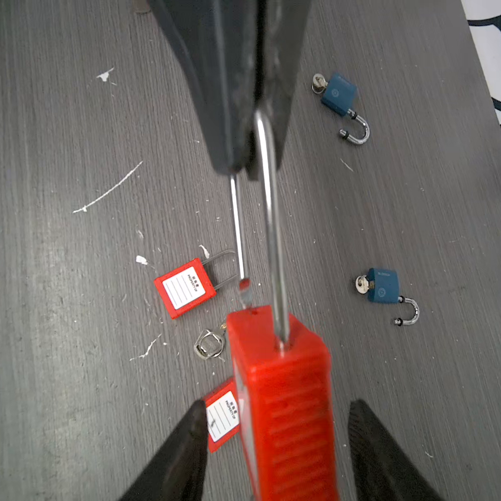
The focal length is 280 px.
Measured from the fingertips, the blue padlock seen at <339, 91> is 39 centimetres away.
